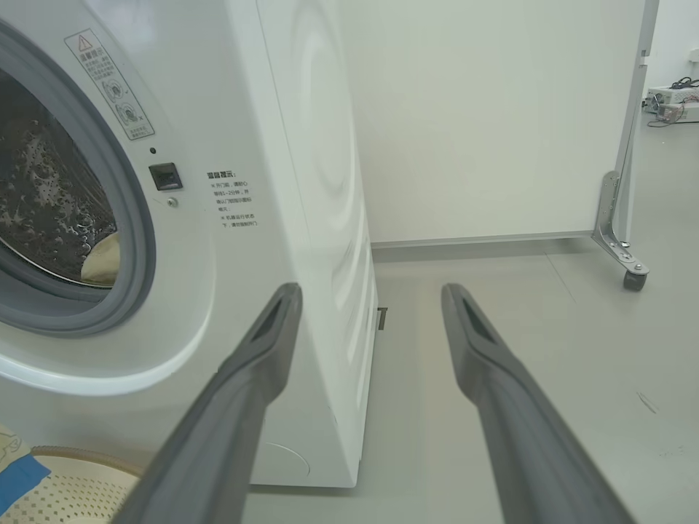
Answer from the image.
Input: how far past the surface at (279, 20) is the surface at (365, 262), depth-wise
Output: 0.430 m.
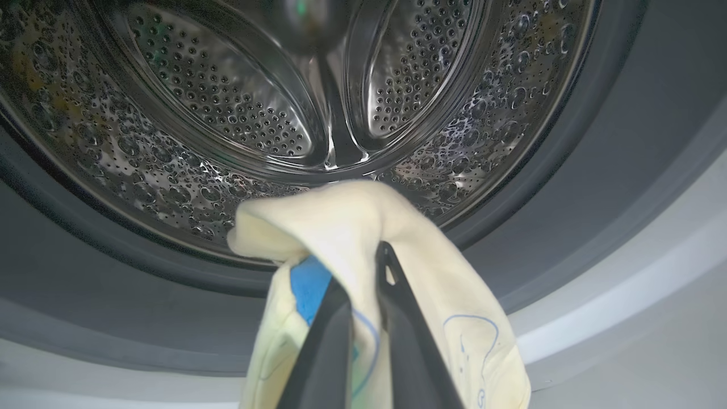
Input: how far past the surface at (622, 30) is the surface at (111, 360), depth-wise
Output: 0.048 m.
